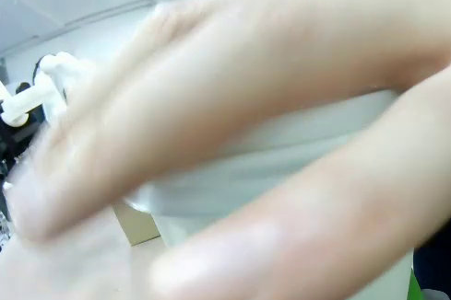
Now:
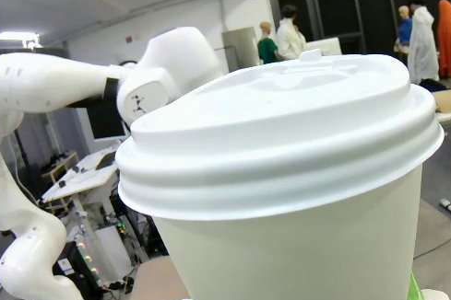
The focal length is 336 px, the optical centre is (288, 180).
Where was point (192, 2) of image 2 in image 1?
[125, 13]
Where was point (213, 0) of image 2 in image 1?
[146, 11]
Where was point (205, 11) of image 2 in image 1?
[138, 23]
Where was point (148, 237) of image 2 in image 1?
hidden
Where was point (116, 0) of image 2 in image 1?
[50, 12]
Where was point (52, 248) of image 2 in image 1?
out of view
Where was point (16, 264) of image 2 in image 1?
out of view
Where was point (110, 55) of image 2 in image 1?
hidden
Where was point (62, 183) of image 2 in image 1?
out of view
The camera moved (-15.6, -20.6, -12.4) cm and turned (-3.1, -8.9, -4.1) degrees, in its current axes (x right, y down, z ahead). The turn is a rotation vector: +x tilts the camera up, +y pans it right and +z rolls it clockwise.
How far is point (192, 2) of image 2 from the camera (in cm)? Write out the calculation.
In image 1: (125, 13)
Lens distortion: too large to triangulate
Estimated depth ≈ 543.7 cm
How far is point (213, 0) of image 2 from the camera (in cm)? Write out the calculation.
In image 1: (146, 11)
Lens distortion: too large to triangulate
Estimated depth ≈ 550.4 cm
